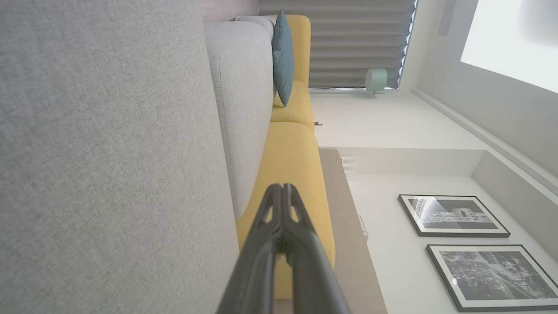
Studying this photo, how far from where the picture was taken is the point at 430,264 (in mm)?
1381

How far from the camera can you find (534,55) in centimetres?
195.1

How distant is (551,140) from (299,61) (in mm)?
2306

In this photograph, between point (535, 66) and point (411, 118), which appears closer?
point (535, 66)

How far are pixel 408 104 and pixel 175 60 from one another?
136.48 inches

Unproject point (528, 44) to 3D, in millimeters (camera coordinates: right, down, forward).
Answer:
(2158, -979, 2017)

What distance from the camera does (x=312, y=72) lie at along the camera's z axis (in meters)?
3.717

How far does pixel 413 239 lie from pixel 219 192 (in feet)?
5.187

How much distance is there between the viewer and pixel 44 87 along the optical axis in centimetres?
12.6

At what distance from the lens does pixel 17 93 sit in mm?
112

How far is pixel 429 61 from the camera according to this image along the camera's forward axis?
343.2 centimetres

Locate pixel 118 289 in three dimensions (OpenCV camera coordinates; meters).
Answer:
(-0.122, 0.101, 0.176)

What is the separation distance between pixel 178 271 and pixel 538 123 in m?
2.719

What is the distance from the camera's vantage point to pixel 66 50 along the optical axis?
0.138 meters

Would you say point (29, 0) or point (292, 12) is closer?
point (29, 0)

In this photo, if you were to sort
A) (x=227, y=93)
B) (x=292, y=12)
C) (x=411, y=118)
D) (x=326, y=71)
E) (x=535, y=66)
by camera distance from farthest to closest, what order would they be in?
(x=326, y=71)
(x=292, y=12)
(x=411, y=118)
(x=535, y=66)
(x=227, y=93)

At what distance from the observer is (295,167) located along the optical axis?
48.80 inches

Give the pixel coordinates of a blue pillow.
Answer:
(283, 54)
